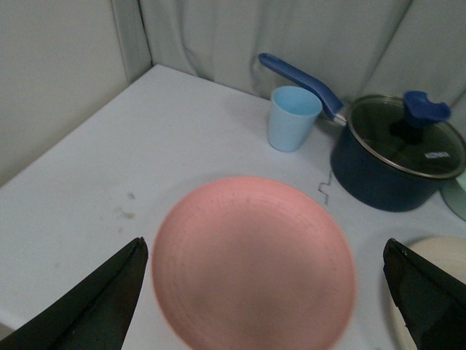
I need the approach-axis distance from the fingertips to the pink plate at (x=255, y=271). Report lengths in centimetres. Tell me briefly.
Approx. 16.4 cm.
